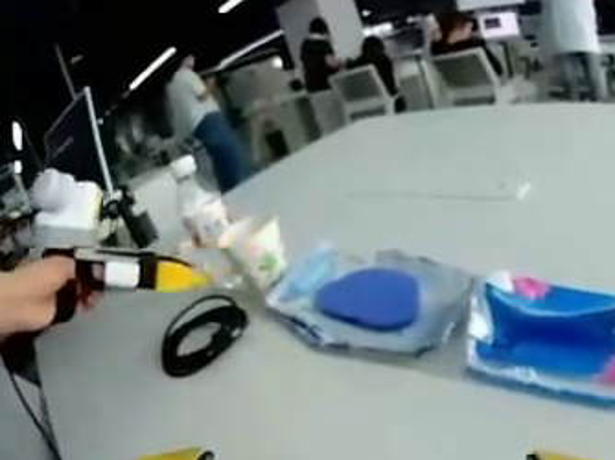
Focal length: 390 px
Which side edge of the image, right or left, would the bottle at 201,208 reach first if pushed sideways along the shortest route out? left
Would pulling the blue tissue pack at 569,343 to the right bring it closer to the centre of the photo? no
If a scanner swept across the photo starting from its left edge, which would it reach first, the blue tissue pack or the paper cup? the paper cup
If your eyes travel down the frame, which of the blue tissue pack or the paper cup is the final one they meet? the blue tissue pack
